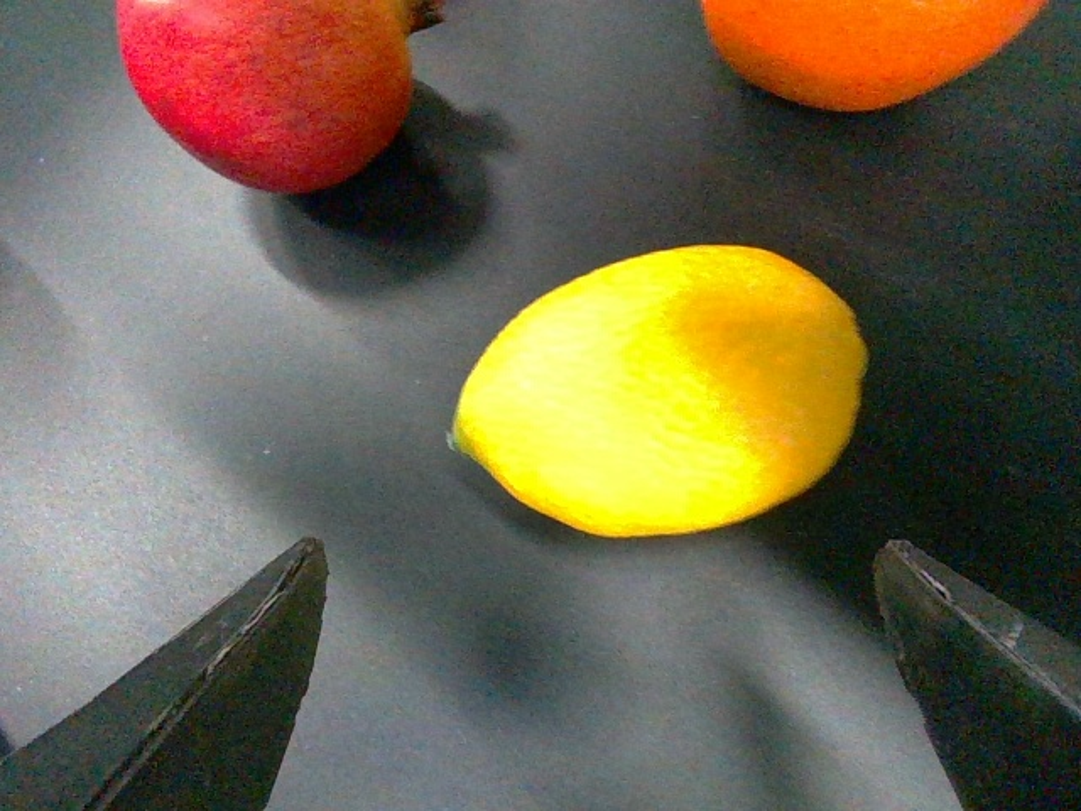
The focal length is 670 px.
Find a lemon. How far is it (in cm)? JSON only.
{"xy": [659, 389], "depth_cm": 12.0}
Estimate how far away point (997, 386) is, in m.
0.17
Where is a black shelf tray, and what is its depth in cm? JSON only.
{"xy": [252, 475], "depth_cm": 18.8}
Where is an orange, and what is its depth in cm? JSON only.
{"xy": [863, 44], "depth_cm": 15.6}
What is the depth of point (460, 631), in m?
0.17
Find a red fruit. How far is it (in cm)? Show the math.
Position in the image: (271, 83)
Edge pixels: (139, 97), (409, 97)
Span in pixels = 409 - 139 = 270 px
Physical span ≈ 6.8 cm
Distance = focal length · physical span / span in pixels = 670 · 6.8 / 270 = 16.9 cm
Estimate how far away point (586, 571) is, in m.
0.17
